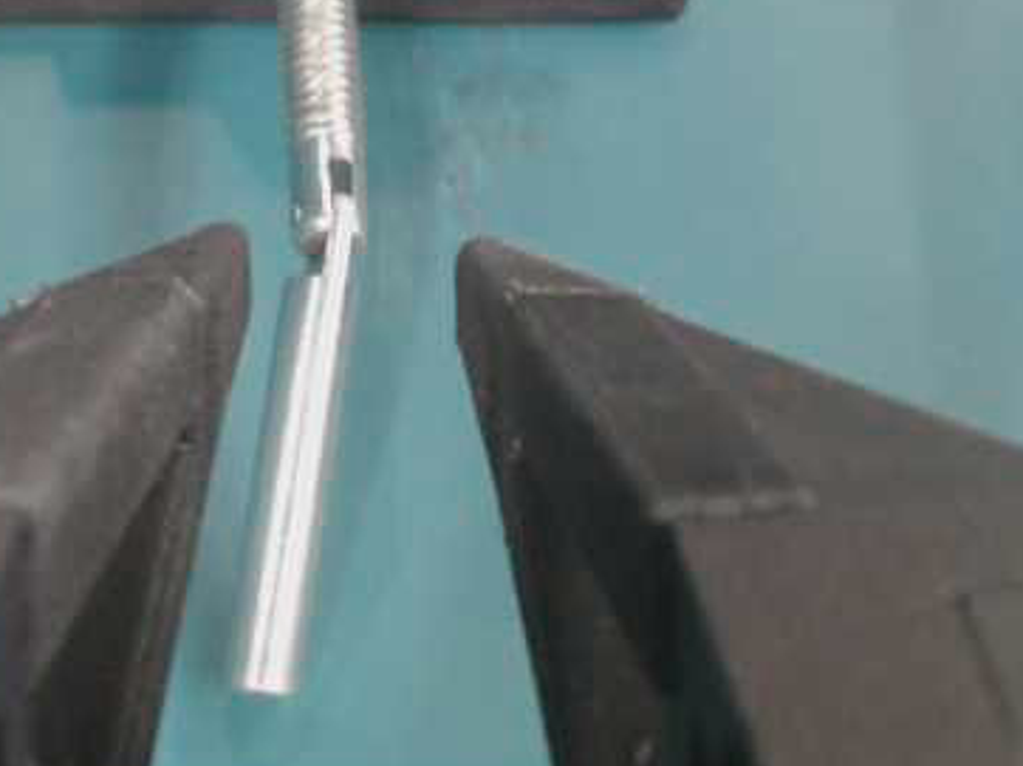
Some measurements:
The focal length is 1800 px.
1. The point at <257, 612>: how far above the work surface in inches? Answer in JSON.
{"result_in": 0.8}
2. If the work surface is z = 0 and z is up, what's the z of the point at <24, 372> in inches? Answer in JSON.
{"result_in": 7.5}
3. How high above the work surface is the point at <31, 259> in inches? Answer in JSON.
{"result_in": 0.0}
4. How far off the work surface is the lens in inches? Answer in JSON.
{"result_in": 10.5}
